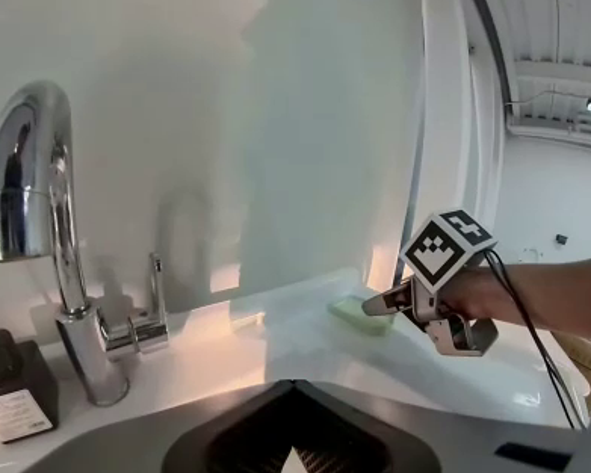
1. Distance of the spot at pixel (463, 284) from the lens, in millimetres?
The camera is 216 millimetres from the spot at pixel (463, 284).
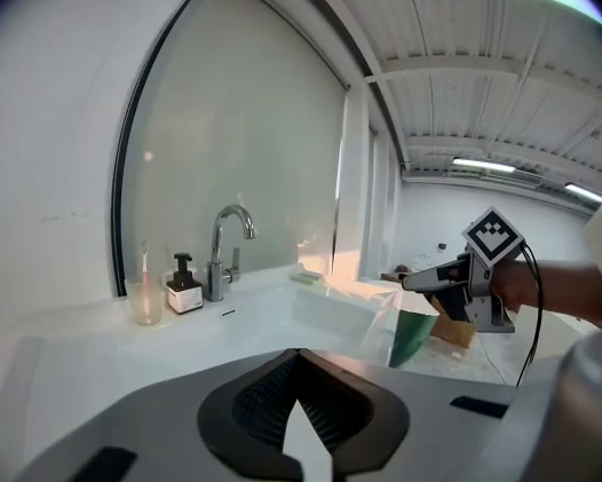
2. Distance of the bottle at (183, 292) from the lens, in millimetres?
The camera is 330 millimetres from the bottle at (183, 292).
